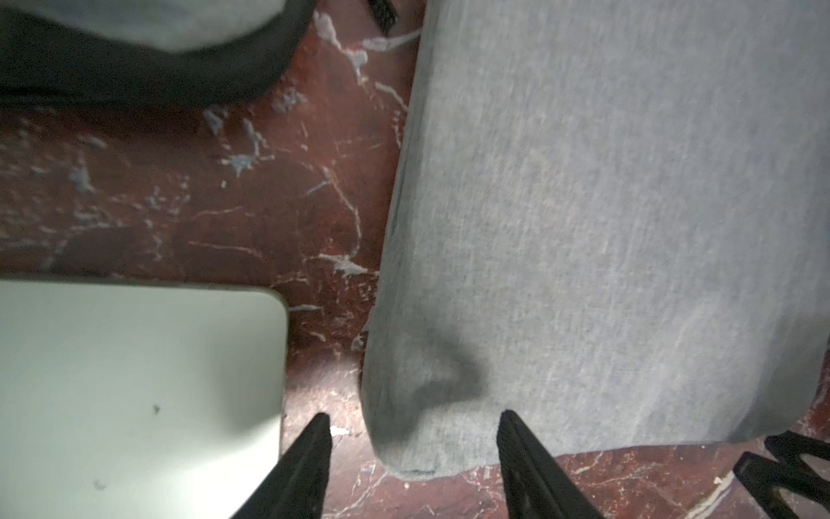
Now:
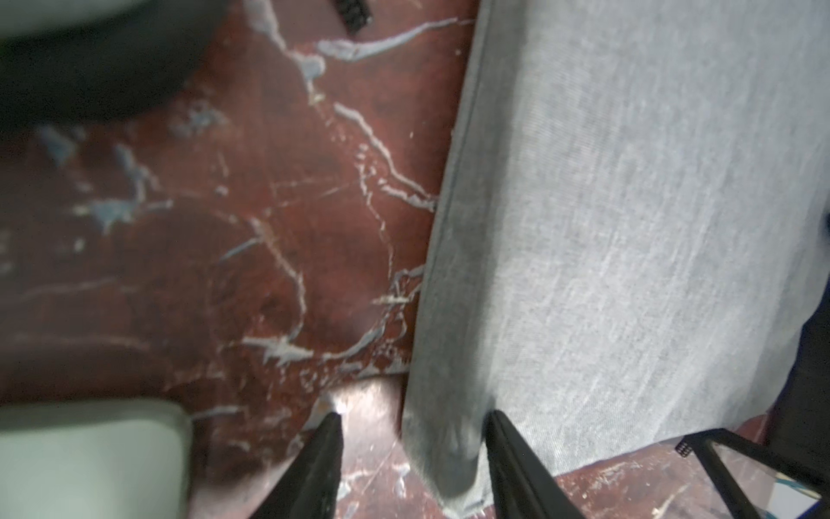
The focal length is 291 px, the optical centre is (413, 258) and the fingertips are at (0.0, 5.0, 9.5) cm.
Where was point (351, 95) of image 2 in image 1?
[386, 75]
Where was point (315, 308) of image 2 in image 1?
[367, 235]
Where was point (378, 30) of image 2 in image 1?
[403, 26]
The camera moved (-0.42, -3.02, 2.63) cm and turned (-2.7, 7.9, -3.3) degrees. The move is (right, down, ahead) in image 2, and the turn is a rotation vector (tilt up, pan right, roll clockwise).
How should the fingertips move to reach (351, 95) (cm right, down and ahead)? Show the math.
In image 1: (386, 75)
Lens distortion: small, but non-square pixels can throw off triangulation
Estimated depth ≈ 8.3 cm
Right of the camera ≈ -1.8 cm
Down from the camera ≈ -4.4 cm
Offset = (right, down, depth) - fingertips = (-1.8, -4.4, 8.3) - (0.0, 5.0, 9.5) = (-1.8, -9.4, -1.2) cm
Between the fingers? no
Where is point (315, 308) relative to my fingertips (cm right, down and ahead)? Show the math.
In image 1: (367, 235)
Lens distortion: small
Without the rotation = (367, 235) rotated by (2.7, -7.9, 3.3) degrees = (326, 216)
Shift in y = 216 - 308 = -92 px
Pixels from centre = 216 - 258 = -42 px
Depth = (focal length × move down - pixels from centre × move ahead) / shift = (291 × (-3.02) - (-42) × 2.63) / (-92) = (-878.82 - (-110.46)) / (-92) = -768.36 / (-92) = 8.4 cm
Right of the camera = (x - centre x) × depth / focal length = (315 - 413) × 8.4 / 291 = -2.8 cm
Down from the camera = (y - centre y) × depth / focal length = (308 - 258) × 8.4 / 291 = 1.4 cm
Offset = (right, down, depth) - fingertips = (-2.8, 1.4, 8.4) - (0.0, 5.0, 9.5) = (-2.8, -3.6, -1.1) cm
Between the fingers? no
